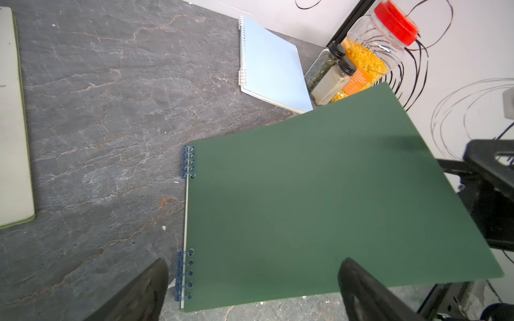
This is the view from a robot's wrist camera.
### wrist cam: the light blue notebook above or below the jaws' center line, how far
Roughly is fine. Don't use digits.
up two inches

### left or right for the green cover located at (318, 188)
right

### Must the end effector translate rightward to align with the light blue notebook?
yes

